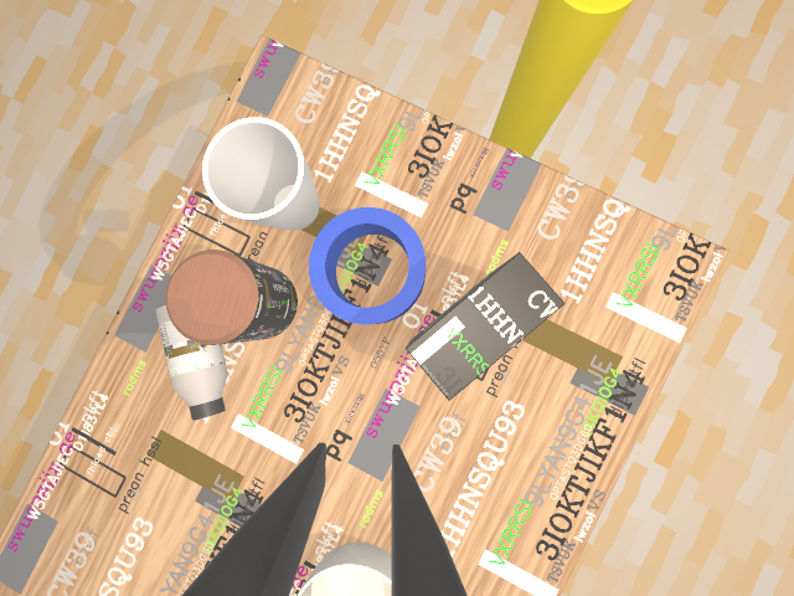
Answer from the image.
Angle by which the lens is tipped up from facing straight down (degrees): 5
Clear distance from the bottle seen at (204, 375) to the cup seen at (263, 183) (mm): 93
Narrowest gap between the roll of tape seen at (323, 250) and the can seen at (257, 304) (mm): 27
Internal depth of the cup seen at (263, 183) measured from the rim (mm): 106
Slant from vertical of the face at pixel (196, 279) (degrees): 90
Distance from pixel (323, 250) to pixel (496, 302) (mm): 172
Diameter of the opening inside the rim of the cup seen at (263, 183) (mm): 72
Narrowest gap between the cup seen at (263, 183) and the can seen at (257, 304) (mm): 28
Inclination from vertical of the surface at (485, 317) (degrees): 90
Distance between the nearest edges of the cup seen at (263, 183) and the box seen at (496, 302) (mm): 141
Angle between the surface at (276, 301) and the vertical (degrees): 0
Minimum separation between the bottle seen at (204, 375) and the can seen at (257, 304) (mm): 6
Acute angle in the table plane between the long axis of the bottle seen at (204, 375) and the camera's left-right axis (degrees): 75
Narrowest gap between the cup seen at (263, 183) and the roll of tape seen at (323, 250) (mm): 20
